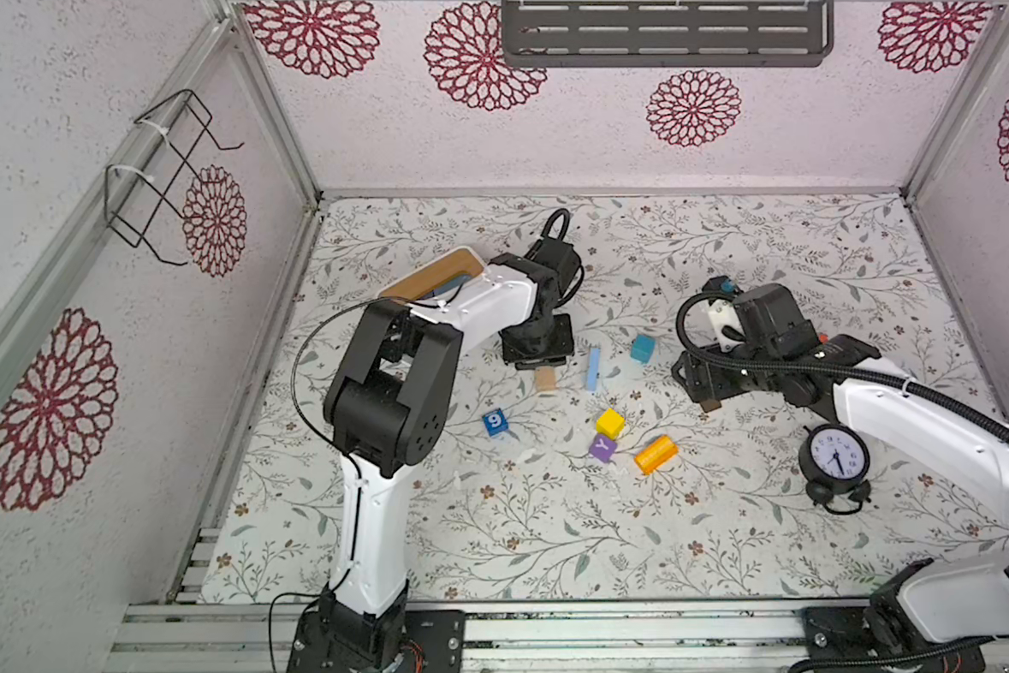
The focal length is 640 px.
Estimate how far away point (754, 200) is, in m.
1.233
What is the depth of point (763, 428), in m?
0.935
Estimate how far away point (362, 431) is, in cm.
55.3
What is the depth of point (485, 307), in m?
0.639
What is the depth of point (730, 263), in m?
1.135
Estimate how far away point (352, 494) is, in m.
0.587
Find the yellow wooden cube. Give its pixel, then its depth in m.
(611, 425), 0.916 m
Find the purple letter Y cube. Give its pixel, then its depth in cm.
(602, 447), 90.3 cm
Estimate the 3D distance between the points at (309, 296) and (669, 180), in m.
0.702
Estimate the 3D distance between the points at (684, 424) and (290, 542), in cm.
55.6
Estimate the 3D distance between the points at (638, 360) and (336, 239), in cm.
60.3
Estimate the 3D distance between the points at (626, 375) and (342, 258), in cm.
55.3
